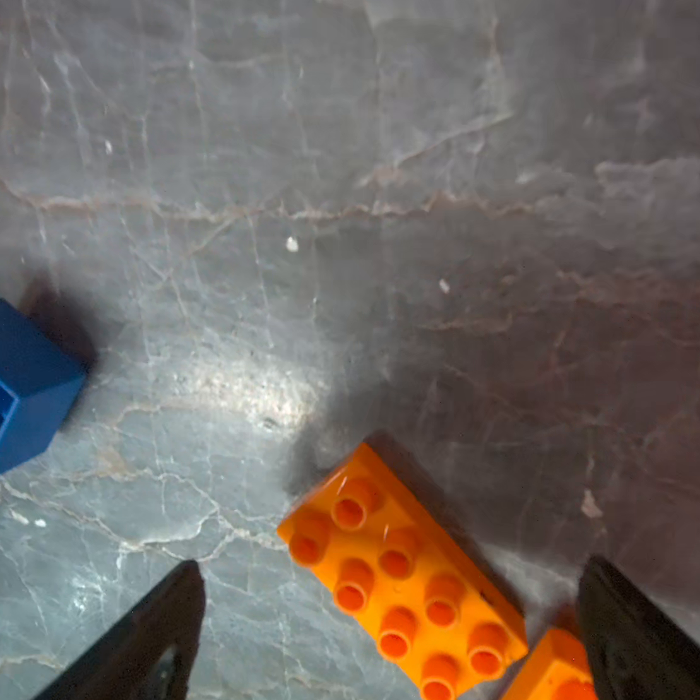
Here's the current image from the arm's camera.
A gripper closing on the orange brick near column 403, row 581 needs an opening of about 3.3 centimeters.
From the viewpoint of this photo, the orange brick near column 403, row 581 is 10.9 centimeters away.
Along its longest axis, the orange brick near column 403, row 581 measures 6.1 centimeters.
